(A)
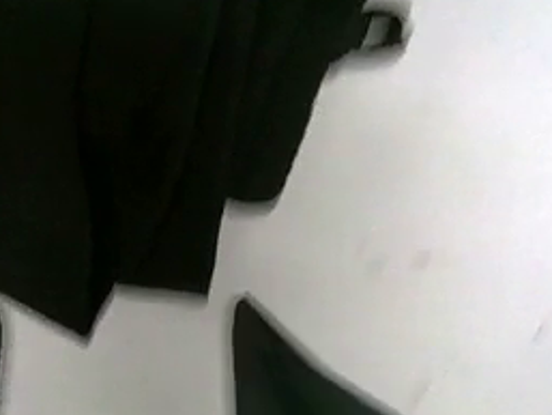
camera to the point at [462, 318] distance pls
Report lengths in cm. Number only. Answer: 29.4
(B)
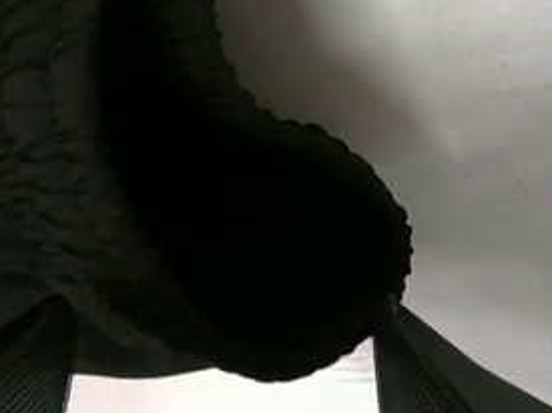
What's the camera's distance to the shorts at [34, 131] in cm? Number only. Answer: 14.3
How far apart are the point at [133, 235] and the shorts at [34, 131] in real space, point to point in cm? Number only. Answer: 2.8
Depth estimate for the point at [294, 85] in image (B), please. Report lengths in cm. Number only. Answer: 16.6
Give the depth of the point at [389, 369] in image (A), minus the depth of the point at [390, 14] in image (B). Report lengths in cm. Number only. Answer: 15.2
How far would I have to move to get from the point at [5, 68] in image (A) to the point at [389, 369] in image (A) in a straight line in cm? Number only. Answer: 16.4
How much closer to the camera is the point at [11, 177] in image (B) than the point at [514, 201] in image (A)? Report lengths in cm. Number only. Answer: 12.8
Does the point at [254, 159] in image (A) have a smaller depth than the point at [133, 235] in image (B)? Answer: no
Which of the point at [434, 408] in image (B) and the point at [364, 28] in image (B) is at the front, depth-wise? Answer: point at [434, 408] in image (B)
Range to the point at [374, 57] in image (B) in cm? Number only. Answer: 15.4
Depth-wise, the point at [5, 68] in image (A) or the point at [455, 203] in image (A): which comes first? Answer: point at [5, 68] in image (A)
